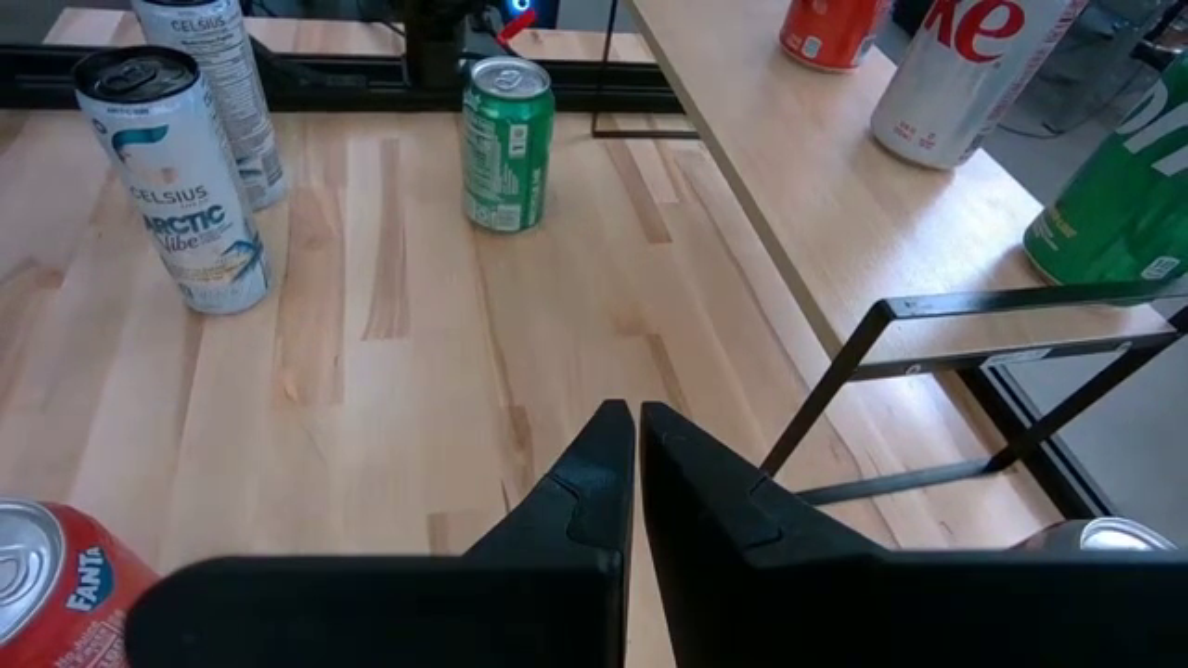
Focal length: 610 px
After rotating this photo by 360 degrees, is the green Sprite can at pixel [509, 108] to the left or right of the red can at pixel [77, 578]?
right
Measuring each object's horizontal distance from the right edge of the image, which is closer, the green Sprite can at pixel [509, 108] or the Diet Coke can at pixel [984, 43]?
the Diet Coke can
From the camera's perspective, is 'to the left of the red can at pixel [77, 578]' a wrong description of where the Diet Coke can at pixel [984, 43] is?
yes
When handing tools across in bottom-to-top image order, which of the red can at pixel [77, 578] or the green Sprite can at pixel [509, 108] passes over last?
the green Sprite can
